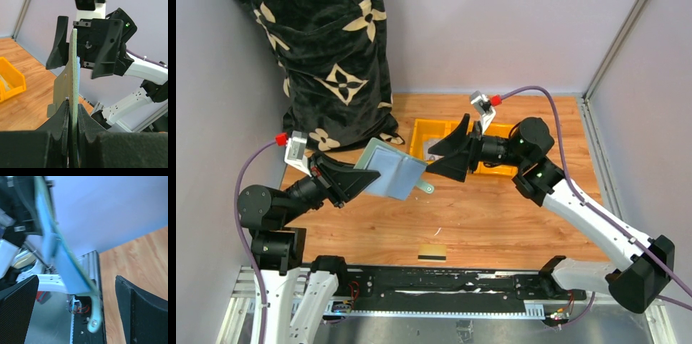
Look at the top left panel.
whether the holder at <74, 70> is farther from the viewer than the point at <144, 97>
Nope

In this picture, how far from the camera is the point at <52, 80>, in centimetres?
Close to 88.3 cm.

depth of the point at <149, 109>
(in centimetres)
Maybe 88.6 cm.

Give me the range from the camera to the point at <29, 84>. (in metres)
It's roughly 0.745 m from the lens.

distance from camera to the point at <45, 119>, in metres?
Maybe 0.644 m.

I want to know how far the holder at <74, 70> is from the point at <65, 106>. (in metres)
Looks like 0.030 m.

